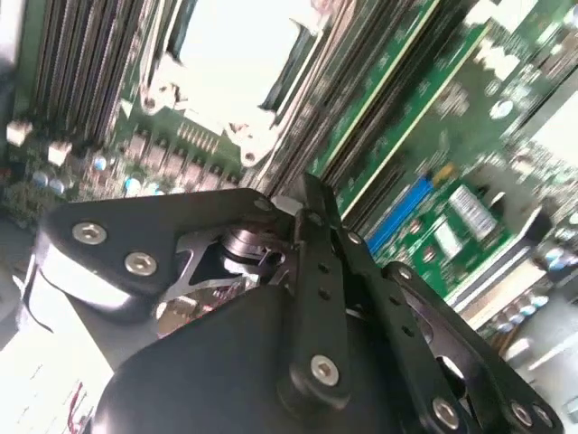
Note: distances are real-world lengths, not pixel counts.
* **distance from the spot at (x=87, y=145) to the spot at (x=46, y=129):** 1.9 centimetres.
* **distance camera to the spot at (x=62, y=97):** 17.6 centimetres.
* **deeper object, the spot at (x=229, y=369) vs the spot at (x=123, y=174):** The spot at (x=123, y=174).
* **farther from lens, the spot at (x=87, y=145) or the spot at (x=191, y=231):** The spot at (x=87, y=145).
* **est. distance the spot at (x=229, y=369) to the spot at (x=465, y=140):** 16.5 centimetres.
* **point-to-point distance the spot at (x=62, y=97)–the spot at (x=123, y=174):** 4.7 centimetres.
* **sensor-to-spot at (x=46, y=129) distance:** 17.8 centimetres.
